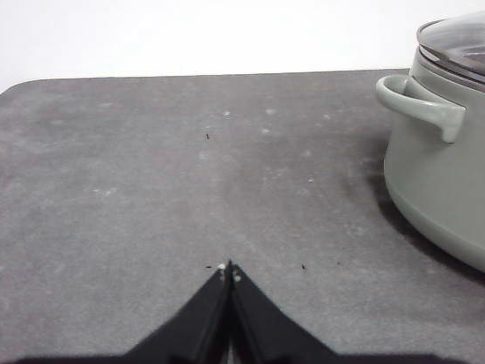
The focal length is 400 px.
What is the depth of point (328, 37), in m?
0.73
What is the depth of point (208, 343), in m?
0.09
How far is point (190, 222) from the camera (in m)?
0.35
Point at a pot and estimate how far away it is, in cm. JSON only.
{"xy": [444, 158], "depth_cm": 27.5}
